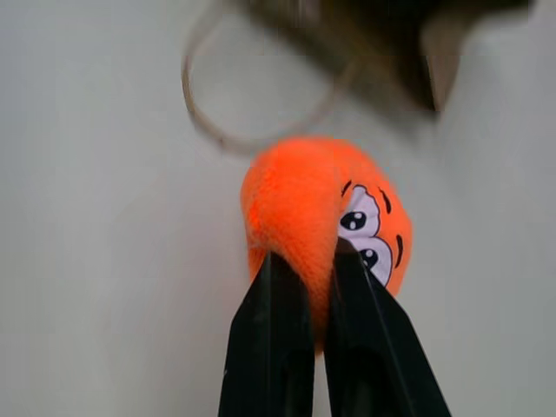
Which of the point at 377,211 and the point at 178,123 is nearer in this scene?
the point at 377,211

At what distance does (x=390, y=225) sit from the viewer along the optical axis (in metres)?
0.117

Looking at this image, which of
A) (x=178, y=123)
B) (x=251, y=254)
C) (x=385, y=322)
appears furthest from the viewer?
(x=178, y=123)

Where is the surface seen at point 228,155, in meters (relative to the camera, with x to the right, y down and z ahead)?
(-0.026, -0.030, 0.194)

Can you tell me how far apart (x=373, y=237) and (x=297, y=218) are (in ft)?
0.154

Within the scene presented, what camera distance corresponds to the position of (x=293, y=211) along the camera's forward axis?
0.077m

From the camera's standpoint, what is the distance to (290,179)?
8.4 cm

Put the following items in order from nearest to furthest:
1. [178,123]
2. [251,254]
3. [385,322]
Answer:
1. [385,322]
2. [251,254]
3. [178,123]

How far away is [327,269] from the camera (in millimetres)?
71

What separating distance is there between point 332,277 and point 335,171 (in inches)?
1.32

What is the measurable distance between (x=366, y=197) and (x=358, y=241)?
1.5 centimetres

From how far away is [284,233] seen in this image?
7.5cm

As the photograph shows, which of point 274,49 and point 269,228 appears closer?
point 269,228

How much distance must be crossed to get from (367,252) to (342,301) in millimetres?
50

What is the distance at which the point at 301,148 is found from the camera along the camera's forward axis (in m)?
0.092

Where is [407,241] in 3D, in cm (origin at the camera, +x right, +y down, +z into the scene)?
(4.9, 1.2, 12.5)

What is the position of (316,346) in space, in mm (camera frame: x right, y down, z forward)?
(9, 28, 70)

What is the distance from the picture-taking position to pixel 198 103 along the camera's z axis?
19.9cm

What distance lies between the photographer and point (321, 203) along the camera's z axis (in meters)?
0.079

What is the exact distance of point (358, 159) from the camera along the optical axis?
116 millimetres

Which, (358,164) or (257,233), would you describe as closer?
(257,233)

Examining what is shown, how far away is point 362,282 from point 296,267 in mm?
13

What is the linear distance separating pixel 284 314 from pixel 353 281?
0.051ft
